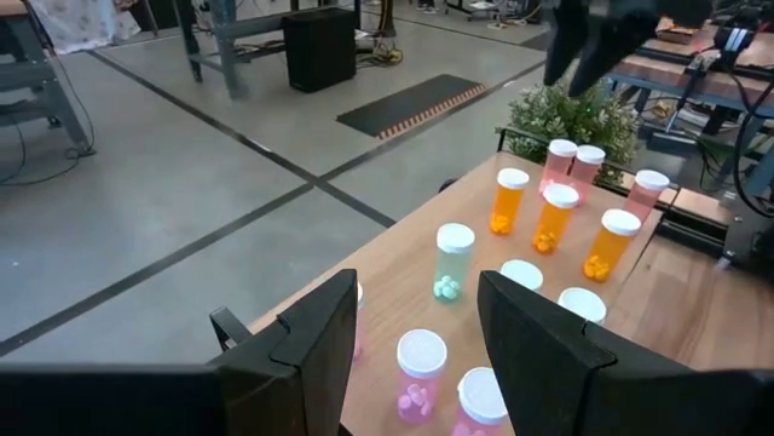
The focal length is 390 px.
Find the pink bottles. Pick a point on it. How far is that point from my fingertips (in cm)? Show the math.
Where the fingertips would meet: pixel (425, 289), depth ≈ 11.0 cm
Pink bottles: pixel (421, 366), depth ≈ 19.9 cm
Forward = object depth - fingertip depth = 19.9 - 11.0 = 8.9 cm
Right of the fingertips ≈ 0.6 cm
Down from the fingertips ≈ 5.5 cm
Total distance = √(forward² + right² + down²) = √(8.9² + 0.6² + 5.5²) = 10.5 cm
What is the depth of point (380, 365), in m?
0.27
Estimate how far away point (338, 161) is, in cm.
241.4
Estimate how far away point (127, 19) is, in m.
3.67
